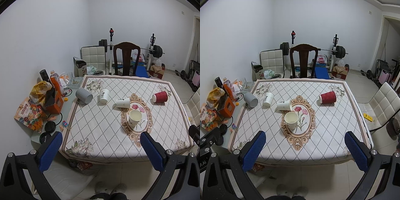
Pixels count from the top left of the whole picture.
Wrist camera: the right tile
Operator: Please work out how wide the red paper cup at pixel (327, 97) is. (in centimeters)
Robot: The red paper cup at pixel (327, 97): about 8.1 cm.
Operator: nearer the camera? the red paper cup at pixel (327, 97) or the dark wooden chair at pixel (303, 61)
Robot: The red paper cup, I think.
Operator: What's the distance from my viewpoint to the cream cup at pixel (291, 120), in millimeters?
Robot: The cream cup at pixel (291, 120) sits about 501 mm away.
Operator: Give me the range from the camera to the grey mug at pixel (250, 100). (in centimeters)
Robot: Somewhere near 59.5 cm.
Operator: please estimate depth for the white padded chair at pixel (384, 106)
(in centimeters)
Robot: I'd estimate 86.2 cm.
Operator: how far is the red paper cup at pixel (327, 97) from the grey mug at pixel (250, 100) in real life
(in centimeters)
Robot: Looks like 54.6 cm.
